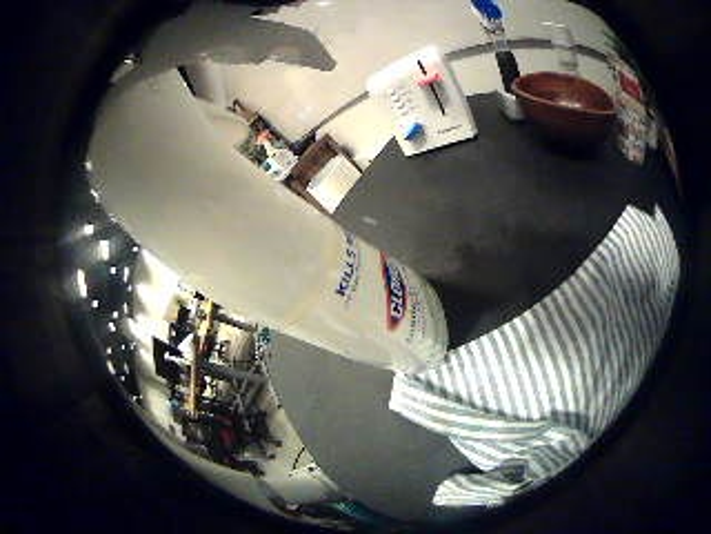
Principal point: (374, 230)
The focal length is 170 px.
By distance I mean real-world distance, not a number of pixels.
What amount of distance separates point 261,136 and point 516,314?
3.878 ft

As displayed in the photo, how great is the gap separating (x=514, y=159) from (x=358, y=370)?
0.38 meters

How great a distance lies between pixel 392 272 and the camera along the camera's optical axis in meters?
0.11

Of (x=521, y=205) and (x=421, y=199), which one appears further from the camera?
(x=421, y=199)

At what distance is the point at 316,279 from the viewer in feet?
0.23

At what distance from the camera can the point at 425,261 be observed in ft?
0.69

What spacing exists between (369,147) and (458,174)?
33.71 inches

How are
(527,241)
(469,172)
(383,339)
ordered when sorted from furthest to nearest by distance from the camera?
(469,172), (527,241), (383,339)

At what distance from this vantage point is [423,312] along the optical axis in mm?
120

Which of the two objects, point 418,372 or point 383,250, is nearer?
point 418,372

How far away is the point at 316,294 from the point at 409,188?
0.28 m

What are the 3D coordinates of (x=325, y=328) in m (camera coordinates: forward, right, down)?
(0.075, -0.027, 0.053)

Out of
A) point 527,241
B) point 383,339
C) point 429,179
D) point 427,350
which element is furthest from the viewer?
point 429,179

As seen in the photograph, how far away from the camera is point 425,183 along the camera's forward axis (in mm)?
293

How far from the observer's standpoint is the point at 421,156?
349mm

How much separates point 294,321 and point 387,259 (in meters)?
0.07

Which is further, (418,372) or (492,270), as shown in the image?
(492,270)

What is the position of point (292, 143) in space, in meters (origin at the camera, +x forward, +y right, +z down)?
(1.546, -0.909, -0.867)

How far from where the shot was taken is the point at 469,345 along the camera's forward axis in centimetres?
12.5

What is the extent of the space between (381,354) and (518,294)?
14.1 centimetres

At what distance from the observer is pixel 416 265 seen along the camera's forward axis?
0.21m

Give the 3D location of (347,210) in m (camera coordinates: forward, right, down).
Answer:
(0.393, -0.071, -0.036)

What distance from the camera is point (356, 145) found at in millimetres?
1045
